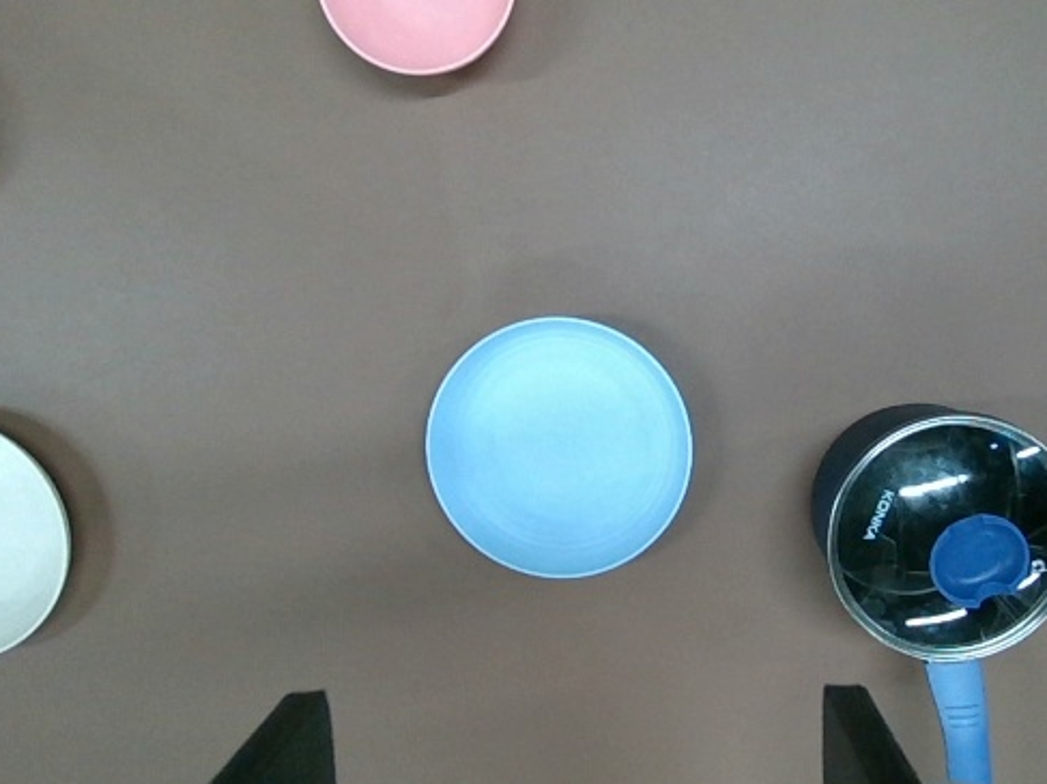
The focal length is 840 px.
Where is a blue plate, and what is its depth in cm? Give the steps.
Pixel: (560, 445)
Edge pixels: (424, 448), (693, 448)
Apparent size = 693 − 424 = 269 px
Physical size ≈ 20.1 cm
Depth = focal length × physical size ÷ apparent size = 840 × 20.1 ÷ 269 = 62.8 cm
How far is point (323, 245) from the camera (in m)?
0.624
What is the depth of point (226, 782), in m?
0.117
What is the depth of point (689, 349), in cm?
63.1
